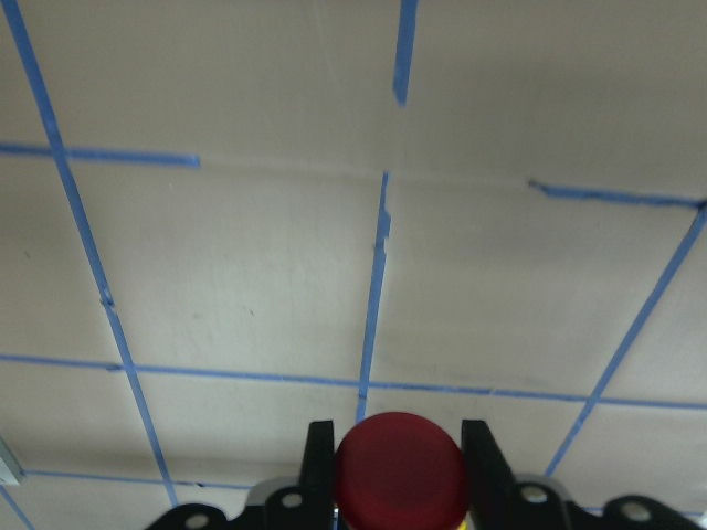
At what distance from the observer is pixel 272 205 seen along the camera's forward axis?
1.281ft

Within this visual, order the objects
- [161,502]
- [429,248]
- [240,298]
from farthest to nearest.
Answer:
[161,502], [240,298], [429,248]

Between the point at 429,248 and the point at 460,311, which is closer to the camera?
the point at 429,248

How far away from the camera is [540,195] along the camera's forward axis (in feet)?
1.240

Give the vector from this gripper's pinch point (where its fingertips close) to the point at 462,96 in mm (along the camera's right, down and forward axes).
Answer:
(56, -168, 172)

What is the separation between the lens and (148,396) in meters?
0.550

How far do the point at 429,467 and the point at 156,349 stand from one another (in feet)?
1.386

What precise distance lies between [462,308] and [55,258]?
0.350m

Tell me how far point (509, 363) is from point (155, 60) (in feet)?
1.304

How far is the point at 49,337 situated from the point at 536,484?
1.664 feet

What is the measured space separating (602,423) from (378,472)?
1.675ft

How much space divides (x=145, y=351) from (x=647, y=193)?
0.461 metres

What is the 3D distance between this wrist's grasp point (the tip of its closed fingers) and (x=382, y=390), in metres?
0.379

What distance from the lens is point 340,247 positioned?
0.414 metres

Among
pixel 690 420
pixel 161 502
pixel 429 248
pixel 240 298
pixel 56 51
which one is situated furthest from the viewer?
pixel 161 502

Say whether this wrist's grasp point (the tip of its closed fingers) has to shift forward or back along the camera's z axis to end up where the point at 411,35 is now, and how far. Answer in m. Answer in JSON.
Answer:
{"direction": "forward", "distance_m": 0.149}

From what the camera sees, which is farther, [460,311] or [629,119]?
[460,311]

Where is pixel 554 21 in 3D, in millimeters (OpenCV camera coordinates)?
(116, -145, 302)

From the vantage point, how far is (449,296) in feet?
1.461

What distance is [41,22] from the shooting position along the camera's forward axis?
30.9 centimetres

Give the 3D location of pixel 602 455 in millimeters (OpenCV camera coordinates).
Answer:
(289, 222, 602)

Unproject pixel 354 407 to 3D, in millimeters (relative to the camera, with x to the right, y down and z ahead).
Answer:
(-3, 152, 553)

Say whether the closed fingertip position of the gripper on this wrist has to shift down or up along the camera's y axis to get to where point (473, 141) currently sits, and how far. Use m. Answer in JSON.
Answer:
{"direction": "up", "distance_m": 0.143}

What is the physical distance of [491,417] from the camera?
0.558 metres

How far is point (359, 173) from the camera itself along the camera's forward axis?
37.0 centimetres

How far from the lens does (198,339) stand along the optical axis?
489mm

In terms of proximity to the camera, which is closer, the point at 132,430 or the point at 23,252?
the point at 23,252
